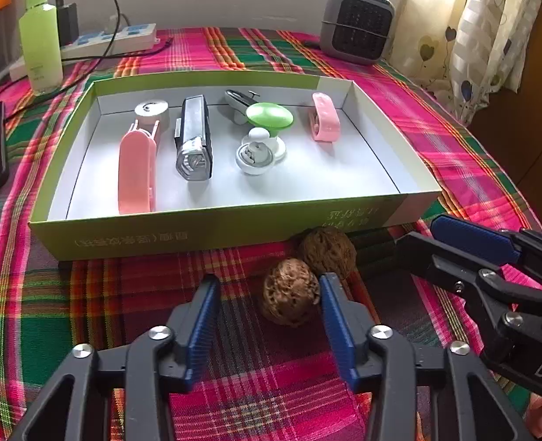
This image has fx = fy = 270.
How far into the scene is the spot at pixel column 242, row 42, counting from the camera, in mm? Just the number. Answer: 358
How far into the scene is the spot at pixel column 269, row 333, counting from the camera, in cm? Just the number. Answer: 12.1
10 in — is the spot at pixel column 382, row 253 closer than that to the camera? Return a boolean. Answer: true
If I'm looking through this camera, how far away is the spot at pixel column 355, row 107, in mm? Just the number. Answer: 234
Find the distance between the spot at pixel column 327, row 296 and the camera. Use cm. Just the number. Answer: 9.8
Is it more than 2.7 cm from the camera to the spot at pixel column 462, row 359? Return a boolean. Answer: true
